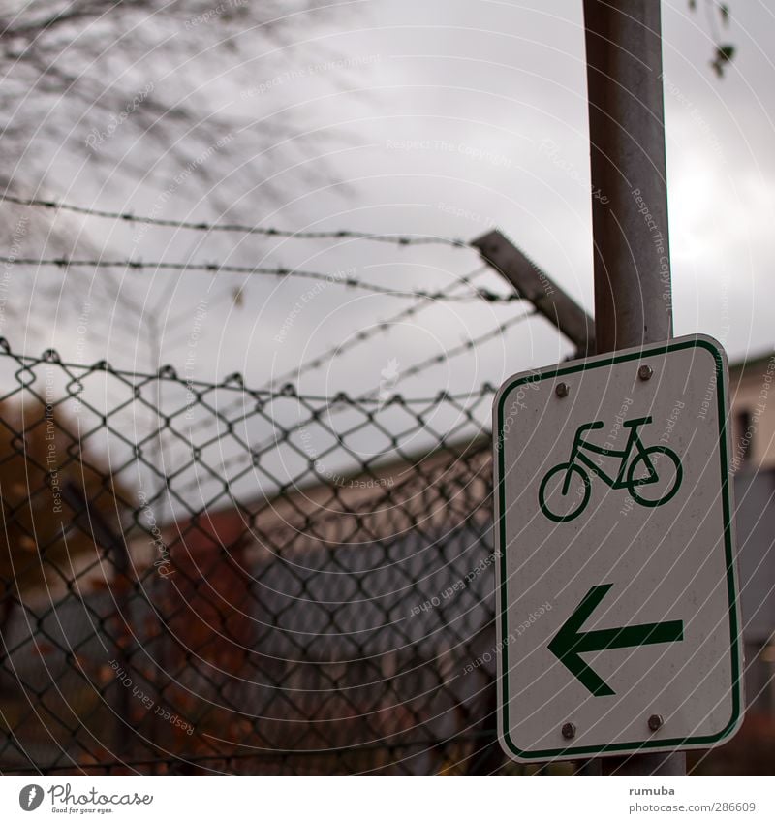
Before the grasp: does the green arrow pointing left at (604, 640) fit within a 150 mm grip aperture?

yes

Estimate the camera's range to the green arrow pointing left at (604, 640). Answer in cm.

114.9 cm

